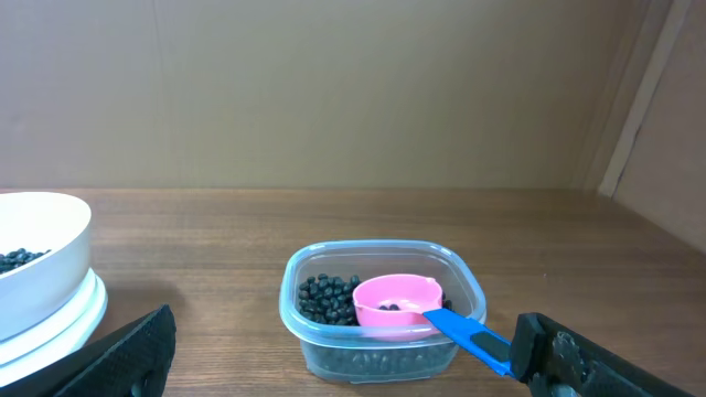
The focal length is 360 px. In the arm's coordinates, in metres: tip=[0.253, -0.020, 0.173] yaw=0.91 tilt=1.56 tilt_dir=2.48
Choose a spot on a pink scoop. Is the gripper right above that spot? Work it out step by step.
Pink scoop: pixel (410, 291)
Spot straight below the gripper: below the image
Offset right in the image ≈ 0.060 m
Offset up in the image ≈ 0.186 m
Image right, in the arm's axes = (cos(yaw), sin(yaw)) = (cos(0.91), sin(0.91)) = (0.614, 0.790)
Image up, in the arm's axes = (-sin(yaw), cos(yaw)) = (-0.790, 0.614)
Move = offset right × image right + offset up × image up = 0.060 × (0.614, 0.790) + 0.186 × (-0.790, 0.614) = (-0.110, 0.162) m
Target = tip + move = (0.253, -0.020) + (-0.110, 0.162) = (0.143, 0.142) m
Distance to move = √((-0.110)² + 0.162²) = 0.196 m
Lined up (within 0.02 m)? 0.196 ≥ 0.02, so no
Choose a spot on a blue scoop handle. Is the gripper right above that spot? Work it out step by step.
Blue scoop handle: pixel (487, 345)
Spot straight below the gripper: below the image
Offset right in the image ≈ 0.086 m
Offset up in the image ≈ 0.083 m
Image right, in the arm's axes = (cos(yaw), sin(yaw)) = (cos(0.91), sin(0.91)) = (0.614, 0.790)
Image up, in the arm's axes = (-sin(yaw), cos(yaw)) = (-0.790, 0.614)
Move = offset right × image right + offset up × image up = 0.086 × (0.614, 0.790) + 0.083 × (-0.790, 0.614) = (-0.013, 0.119) m
Target = tip + move = (0.253, -0.020) + (-0.013, 0.119) = (0.240, 0.099) m
Distance to move = √((-0.013)² + 0.119²) = 0.120 m
Lined up (within 0.02 m)? 0.120 ≥ 0.02, so no
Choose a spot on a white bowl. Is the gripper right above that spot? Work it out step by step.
White bowl: pixel (45, 218)
Spot straight below the gripper: below the image
Offset right in the image ≈ -0.297 m
Offset up in the image ≈ 0.234 m
Image right, in the arm's axes = (cos(yaw), sin(yaw)) = (cos(0.91), sin(0.91)) = (0.614, 0.790)
Image up, in the arm's axes = (-sin(yaw), cos(yaw)) = (-0.790, 0.614)
Move = offset right × image right + offset up × image up = -0.297 × (0.614, 0.790) + 0.234 × (-0.790, 0.614) = (-0.367, -0.091) m
Target = tip + move = (0.253, -0.020) + (-0.367, -0.091) = (-0.114, -0.111) m
Distance to move = √((-0.367)² + (-0.091)²) = 0.378 m
Lined up (within 0.02 m)? 0.378 ≥ 0.02, so no
